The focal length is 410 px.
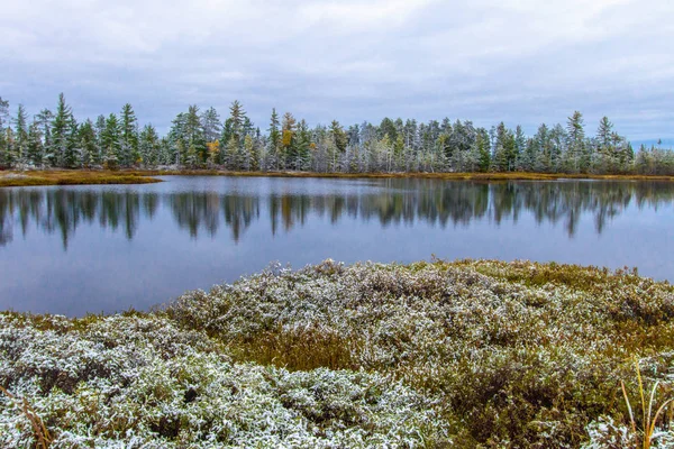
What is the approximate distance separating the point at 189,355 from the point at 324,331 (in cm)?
338

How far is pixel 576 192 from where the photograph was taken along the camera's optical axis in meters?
62.0

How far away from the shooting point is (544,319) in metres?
9.92

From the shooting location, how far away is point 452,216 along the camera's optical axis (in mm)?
36125

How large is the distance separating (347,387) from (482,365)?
2213 millimetres

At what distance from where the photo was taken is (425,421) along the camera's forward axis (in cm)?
542

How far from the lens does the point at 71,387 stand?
5840 mm

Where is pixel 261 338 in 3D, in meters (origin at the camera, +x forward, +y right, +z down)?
(9.77, -1.80, 2.70)

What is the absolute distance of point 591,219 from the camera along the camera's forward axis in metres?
34.9

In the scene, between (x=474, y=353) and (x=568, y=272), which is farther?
(x=568, y=272)

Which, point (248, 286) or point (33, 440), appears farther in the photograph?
point (248, 286)

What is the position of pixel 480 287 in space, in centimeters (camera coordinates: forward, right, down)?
(1191, 413, 183)

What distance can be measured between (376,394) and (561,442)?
257cm

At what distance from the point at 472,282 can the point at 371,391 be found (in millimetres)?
7400

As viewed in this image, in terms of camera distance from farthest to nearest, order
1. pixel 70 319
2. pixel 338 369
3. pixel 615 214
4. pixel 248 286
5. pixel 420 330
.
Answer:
pixel 615 214 > pixel 248 286 > pixel 70 319 > pixel 420 330 > pixel 338 369

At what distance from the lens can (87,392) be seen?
492 centimetres

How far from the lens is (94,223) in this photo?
2723cm

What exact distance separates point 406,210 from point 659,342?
31.3m

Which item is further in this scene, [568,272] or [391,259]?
[391,259]

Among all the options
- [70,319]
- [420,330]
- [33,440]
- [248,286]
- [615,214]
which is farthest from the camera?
[615,214]

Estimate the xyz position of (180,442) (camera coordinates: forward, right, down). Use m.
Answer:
(4.43, -1.68, 2.35)

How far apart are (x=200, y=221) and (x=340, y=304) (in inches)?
843

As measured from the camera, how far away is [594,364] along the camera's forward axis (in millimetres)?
5945
